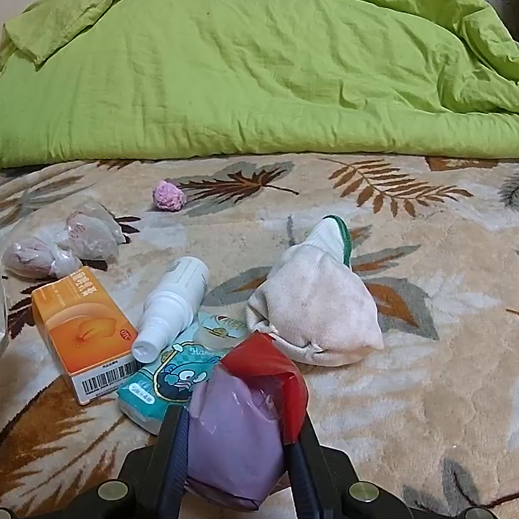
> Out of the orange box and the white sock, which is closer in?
the white sock
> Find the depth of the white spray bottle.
about 8.2 inches
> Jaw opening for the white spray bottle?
about 1.1 inches
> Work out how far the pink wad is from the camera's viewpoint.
about 14.1 inches
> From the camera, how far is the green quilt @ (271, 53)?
about 18.6 inches
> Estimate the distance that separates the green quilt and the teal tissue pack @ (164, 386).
about 20.1 inches
